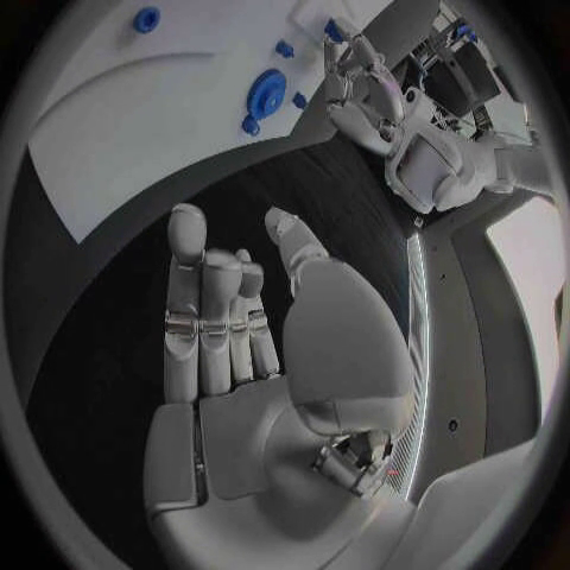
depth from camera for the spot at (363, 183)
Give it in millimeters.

1482 mm

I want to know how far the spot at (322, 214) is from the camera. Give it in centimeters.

93.0 cm

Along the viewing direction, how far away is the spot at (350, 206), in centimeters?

116.3 cm

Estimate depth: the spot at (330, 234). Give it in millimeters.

923 mm

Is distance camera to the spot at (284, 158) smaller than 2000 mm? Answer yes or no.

Yes

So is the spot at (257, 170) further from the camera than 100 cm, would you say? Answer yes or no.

No

